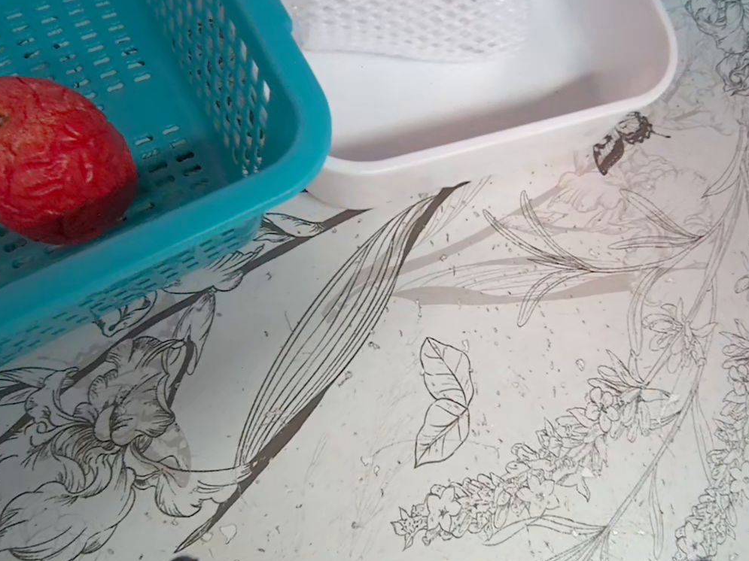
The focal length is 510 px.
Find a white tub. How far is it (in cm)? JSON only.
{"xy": [648, 94], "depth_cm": 28.3}
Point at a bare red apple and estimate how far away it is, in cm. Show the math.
Pixel: (42, 162)
Opposite edges: (4, 227), (73, 90)
Span in the image = √((73 - 4)² + (227 - 90)²) = 153 px
Physical span ≈ 6.4 cm
Depth = focal length × physical span / span in the image = 510 × 6.4 / 153 = 21.3 cm
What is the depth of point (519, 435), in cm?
28.3
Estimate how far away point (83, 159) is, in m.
0.221
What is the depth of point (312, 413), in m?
0.265
